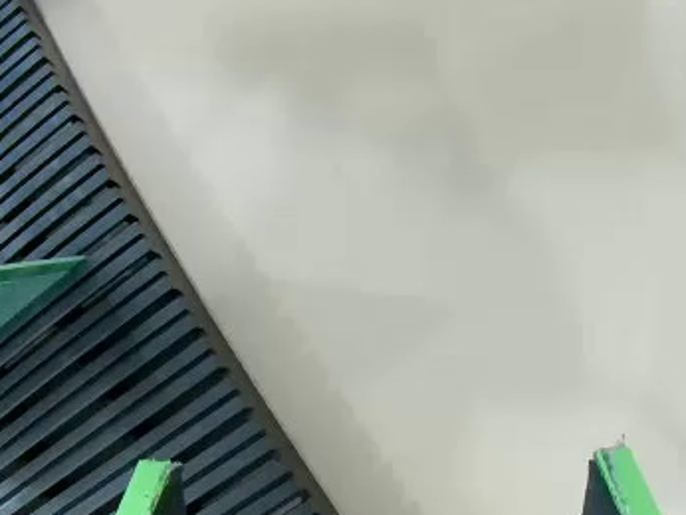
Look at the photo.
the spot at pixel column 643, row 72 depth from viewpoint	245 mm.
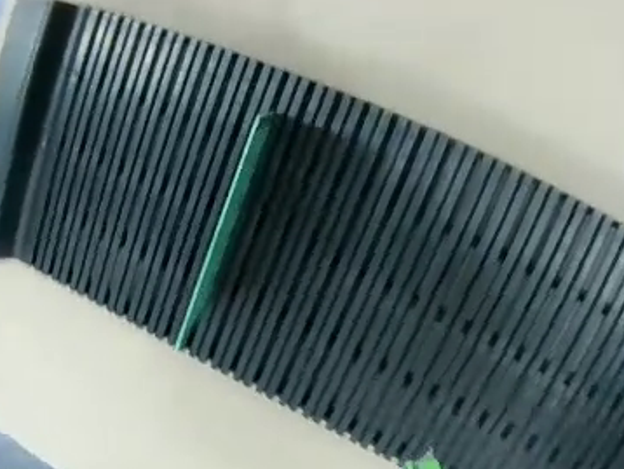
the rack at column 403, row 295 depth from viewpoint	336 mm.
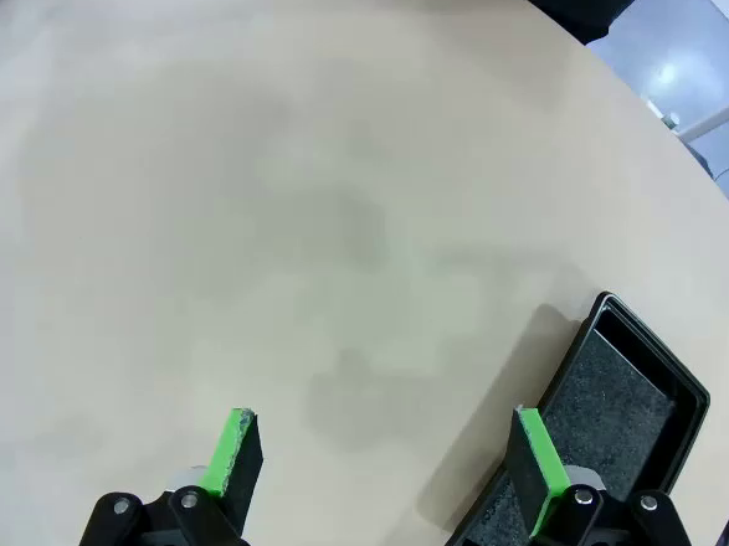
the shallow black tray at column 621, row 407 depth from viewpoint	256 mm.
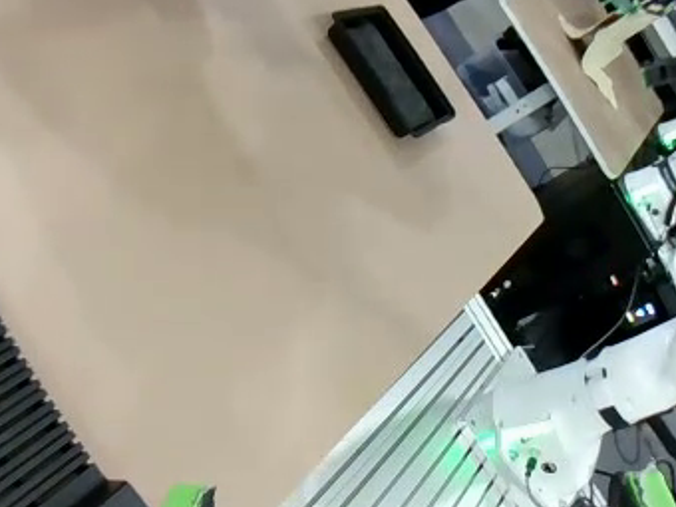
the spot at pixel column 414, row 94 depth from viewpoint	953 mm.
